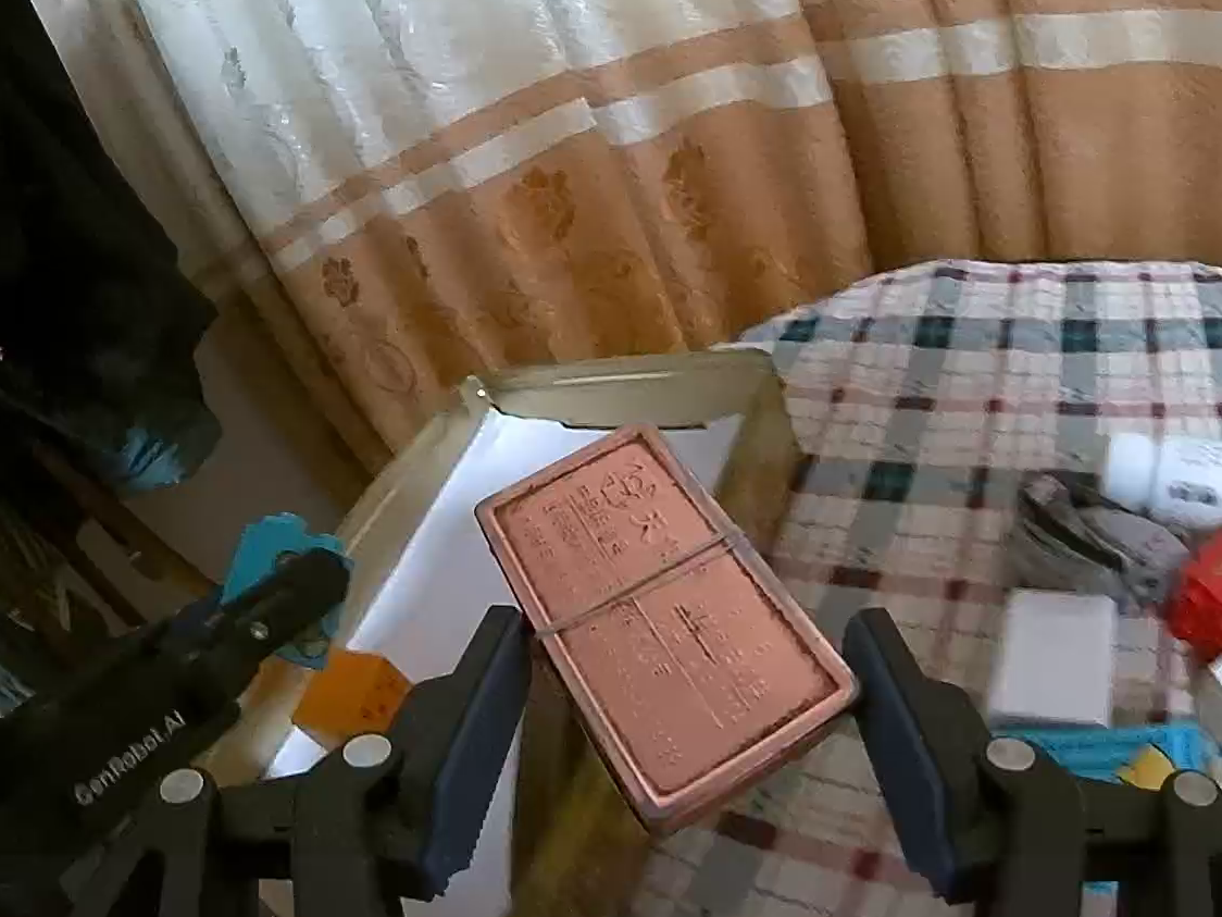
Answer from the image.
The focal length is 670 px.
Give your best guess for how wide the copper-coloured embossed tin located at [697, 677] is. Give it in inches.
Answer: 1.6
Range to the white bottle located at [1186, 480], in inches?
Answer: 7.4
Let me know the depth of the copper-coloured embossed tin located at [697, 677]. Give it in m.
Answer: 0.104
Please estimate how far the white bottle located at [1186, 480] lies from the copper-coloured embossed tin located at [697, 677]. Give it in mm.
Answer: 198
